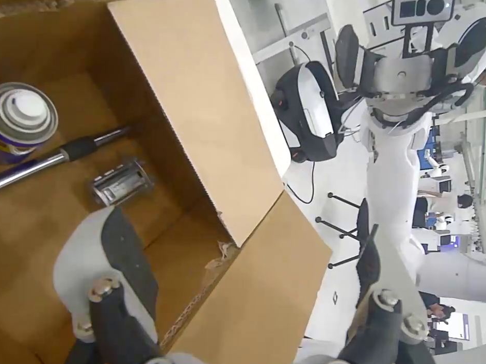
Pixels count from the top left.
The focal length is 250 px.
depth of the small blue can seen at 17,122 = 0.178 m
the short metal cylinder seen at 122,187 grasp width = 0.036 m
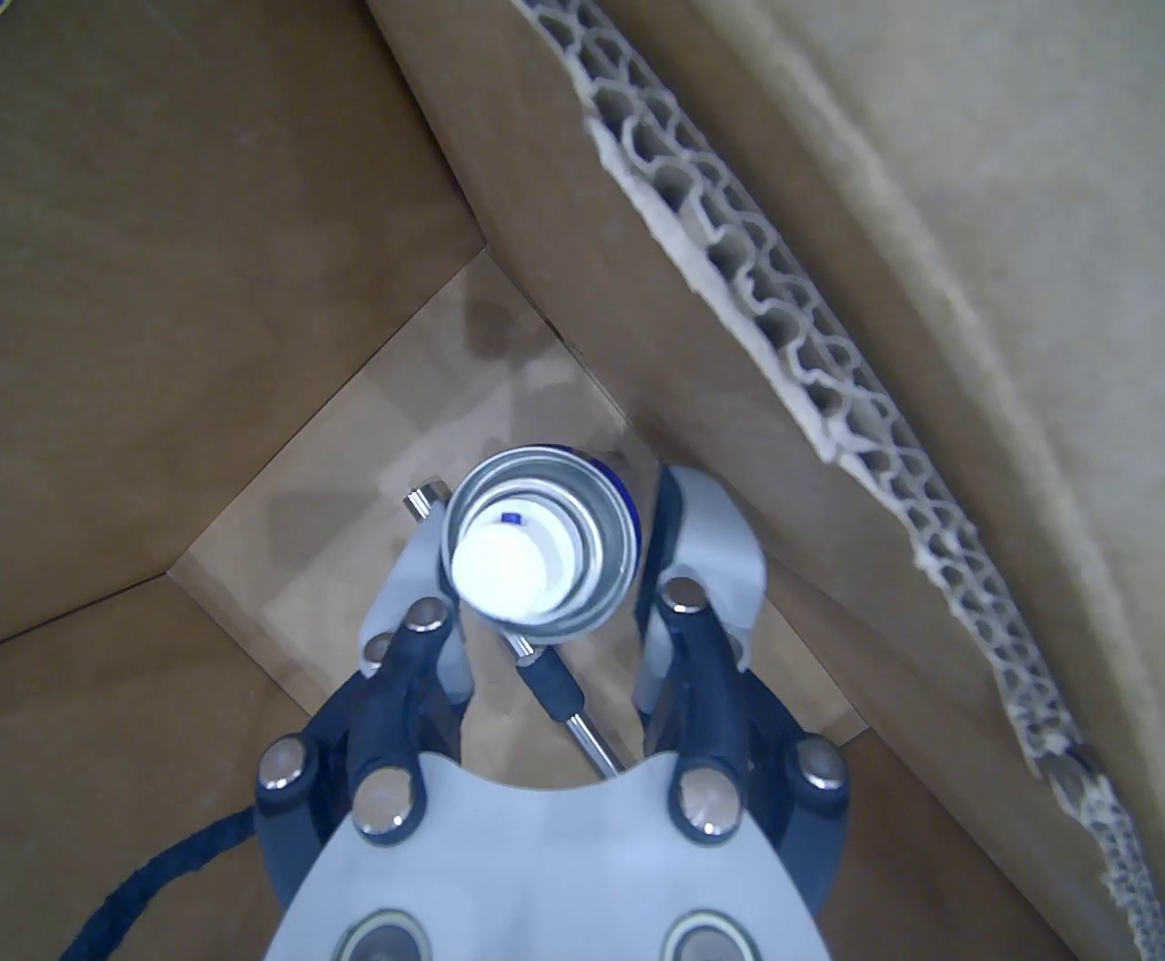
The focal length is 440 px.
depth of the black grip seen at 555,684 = 0.191 m
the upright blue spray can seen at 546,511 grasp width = 0.045 m
